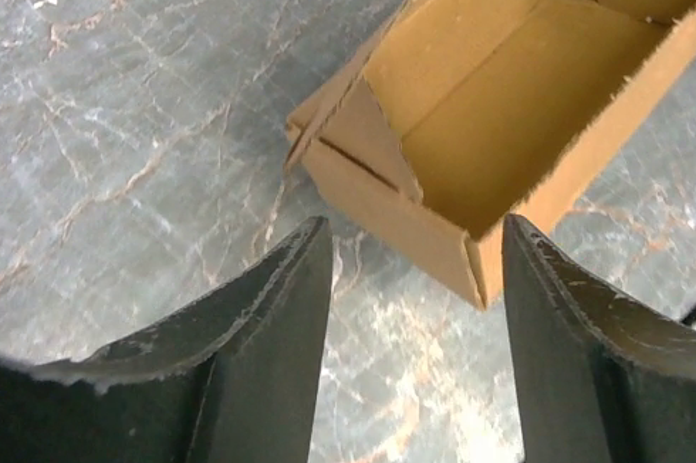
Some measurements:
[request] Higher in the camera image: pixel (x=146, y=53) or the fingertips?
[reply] Pixel (x=146, y=53).
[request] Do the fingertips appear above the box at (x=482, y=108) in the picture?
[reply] No.
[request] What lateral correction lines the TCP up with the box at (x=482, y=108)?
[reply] Right 3.2 centimetres.
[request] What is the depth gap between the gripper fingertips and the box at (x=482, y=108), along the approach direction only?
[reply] Approximately 12.9 centimetres.
